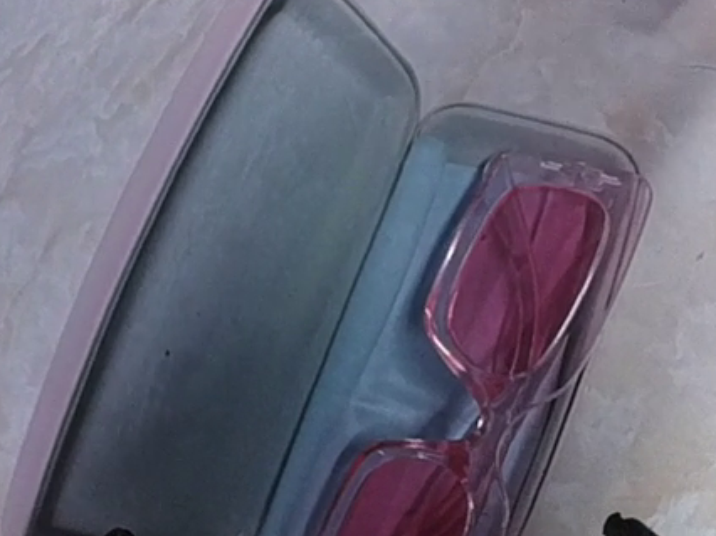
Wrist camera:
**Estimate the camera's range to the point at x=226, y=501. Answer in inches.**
6.3 inches

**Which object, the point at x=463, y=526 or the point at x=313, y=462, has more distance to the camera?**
the point at x=313, y=462

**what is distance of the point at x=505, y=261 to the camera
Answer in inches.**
5.8 inches

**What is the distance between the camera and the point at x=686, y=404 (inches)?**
5.6 inches

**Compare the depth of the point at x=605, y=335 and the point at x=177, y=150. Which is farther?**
the point at x=605, y=335

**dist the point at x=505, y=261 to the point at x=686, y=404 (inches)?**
2.6 inches

